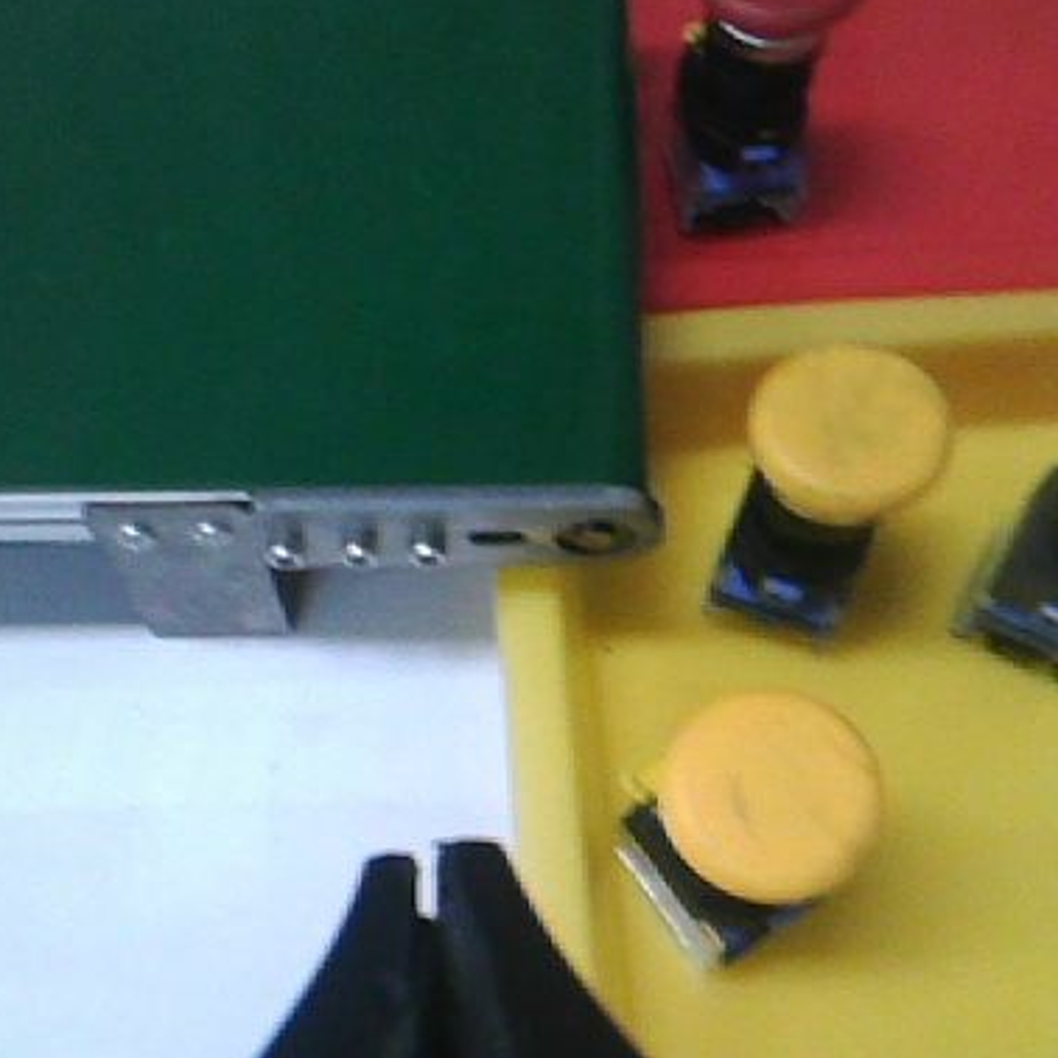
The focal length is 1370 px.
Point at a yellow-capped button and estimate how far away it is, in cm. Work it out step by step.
Pixel: (852, 429)
Endpoints: (748, 436), (950, 436)
Apparent size = 950 - 748 = 202 px
Physical size ≈ 3.7 cm
Distance from the camera = focal length * physical size / apparent size = 1370 * 3.7 / 202 = 25.1 cm
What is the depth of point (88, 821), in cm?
31.5
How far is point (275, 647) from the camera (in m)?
0.331
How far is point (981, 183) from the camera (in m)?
0.376
